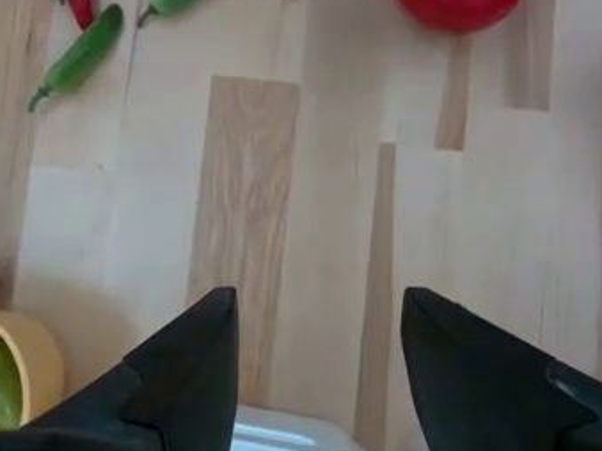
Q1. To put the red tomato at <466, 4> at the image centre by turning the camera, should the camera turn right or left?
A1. right

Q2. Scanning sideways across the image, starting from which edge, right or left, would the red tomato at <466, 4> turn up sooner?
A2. right

